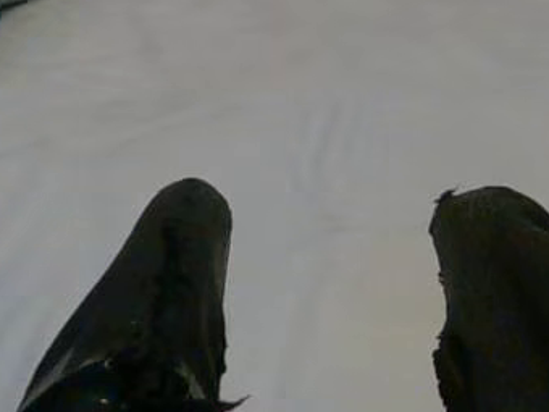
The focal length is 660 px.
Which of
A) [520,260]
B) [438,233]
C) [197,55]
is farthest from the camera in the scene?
[197,55]

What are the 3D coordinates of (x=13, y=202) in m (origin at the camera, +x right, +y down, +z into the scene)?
(-0.148, -0.002, 0.377)

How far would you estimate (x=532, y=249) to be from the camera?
3.00 inches

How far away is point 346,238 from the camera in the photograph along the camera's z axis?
347mm

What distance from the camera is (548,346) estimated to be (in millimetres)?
65

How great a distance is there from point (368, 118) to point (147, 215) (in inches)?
13.45

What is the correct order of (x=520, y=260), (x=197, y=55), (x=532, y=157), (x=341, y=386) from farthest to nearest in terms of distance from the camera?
(x=197, y=55), (x=532, y=157), (x=341, y=386), (x=520, y=260)

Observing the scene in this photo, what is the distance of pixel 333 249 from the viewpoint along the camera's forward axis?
0.342 metres

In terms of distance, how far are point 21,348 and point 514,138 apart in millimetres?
297

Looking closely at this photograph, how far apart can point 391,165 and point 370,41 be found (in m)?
0.147

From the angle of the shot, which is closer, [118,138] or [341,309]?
[341,309]

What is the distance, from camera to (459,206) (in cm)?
9.3

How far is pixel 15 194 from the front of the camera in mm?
383

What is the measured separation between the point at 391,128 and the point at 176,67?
16.8cm

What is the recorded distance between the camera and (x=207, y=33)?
515 mm

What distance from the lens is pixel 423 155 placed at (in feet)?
1.282

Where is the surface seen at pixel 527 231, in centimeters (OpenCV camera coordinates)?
(3.1, 0.3, 8.0)

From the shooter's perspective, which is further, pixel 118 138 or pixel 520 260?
pixel 118 138

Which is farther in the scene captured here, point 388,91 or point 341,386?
point 388,91

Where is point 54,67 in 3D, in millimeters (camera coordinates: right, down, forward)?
(-164, -103, 486)

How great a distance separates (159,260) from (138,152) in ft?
1.105

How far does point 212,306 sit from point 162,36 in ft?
1.532

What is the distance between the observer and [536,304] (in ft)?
0.226
